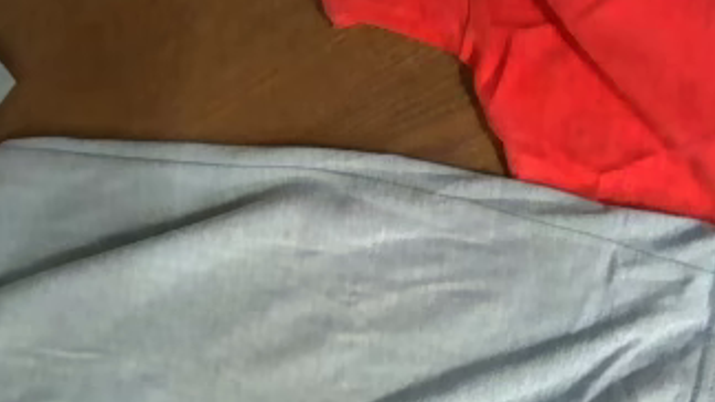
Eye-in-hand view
pixel <217, 202> distance from lens: 0.322 meters
pixel <270, 363> distance from lens: 0.318 meters
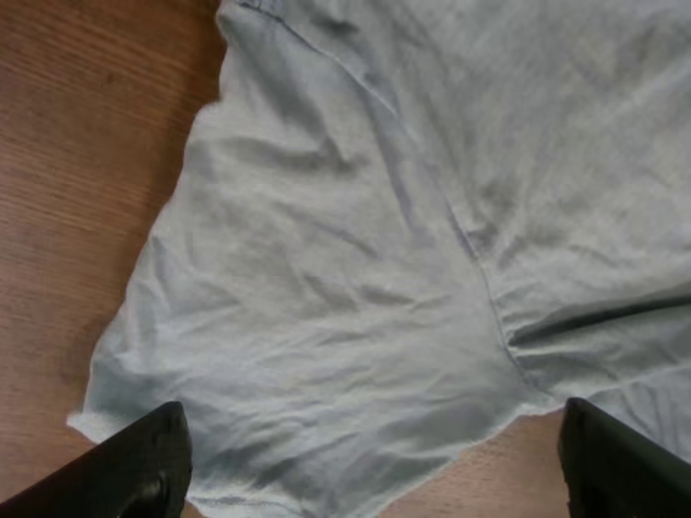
pixel <264, 356> distance from lens: 0.197 meters
pixel <518, 92> distance from lens: 0.164 meters
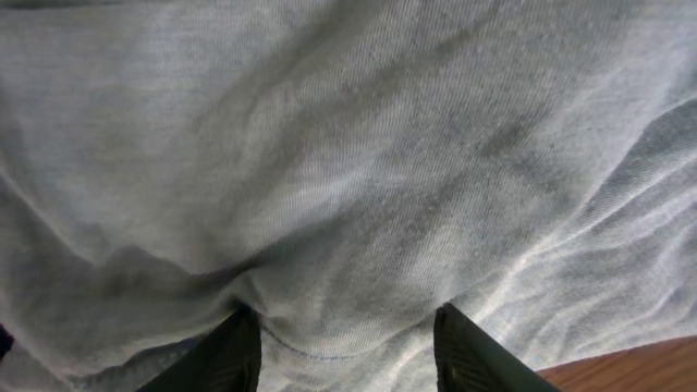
pixel <650, 338> distance from lens: 0.104 meters
pixel <316, 155> distance from lens: 0.070 meters
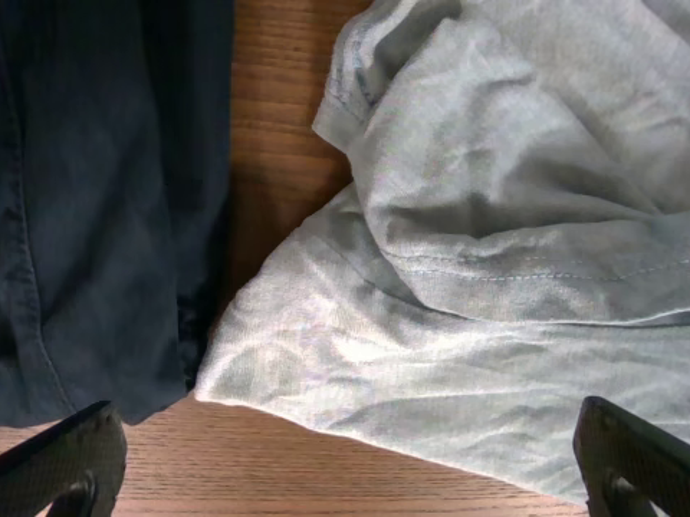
pixel <433, 142> distance from lens: 0.148 meters
pixel <153, 434> distance from lens: 0.206 meters
